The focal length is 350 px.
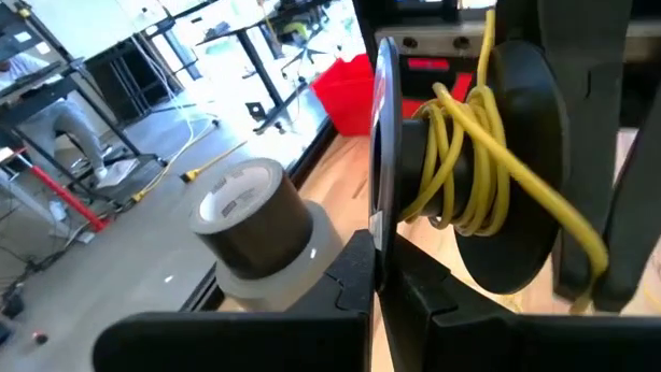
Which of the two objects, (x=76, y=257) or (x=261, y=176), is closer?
(x=261, y=176)

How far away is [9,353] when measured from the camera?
1902 mm

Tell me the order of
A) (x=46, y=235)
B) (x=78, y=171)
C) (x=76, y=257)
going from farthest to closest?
(x=78, y=171), (x=46, y=235), (x=76, y=257)

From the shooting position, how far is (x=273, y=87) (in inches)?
122.35

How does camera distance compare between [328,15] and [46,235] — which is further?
[328,15]

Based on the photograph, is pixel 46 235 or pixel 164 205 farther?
pixel 46 235

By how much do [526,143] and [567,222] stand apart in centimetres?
2.7

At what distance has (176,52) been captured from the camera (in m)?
3.876

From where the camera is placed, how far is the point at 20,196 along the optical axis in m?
2.577

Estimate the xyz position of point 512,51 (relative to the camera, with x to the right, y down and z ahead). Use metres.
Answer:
(0.052, -0.038, 0.098)

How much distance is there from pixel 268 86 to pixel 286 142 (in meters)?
0.762

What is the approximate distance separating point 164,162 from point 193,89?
4.453ft

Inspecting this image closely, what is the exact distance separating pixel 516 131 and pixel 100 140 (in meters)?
4.264

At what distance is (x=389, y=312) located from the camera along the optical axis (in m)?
0.085

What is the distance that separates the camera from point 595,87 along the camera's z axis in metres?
0.080

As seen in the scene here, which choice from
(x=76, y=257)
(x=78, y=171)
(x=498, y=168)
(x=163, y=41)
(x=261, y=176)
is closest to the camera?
(x=498, y=168)

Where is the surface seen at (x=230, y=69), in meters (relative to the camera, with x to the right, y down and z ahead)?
(-1.094, -1.283, 3.860)

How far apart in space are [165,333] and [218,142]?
3.293 meters

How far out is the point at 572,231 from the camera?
71 mm

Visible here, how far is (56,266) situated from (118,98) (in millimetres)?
2073

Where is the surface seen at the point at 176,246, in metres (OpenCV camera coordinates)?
(-0.920, 0.363, 2.082)

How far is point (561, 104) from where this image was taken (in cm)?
8.0

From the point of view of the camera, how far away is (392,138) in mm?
78
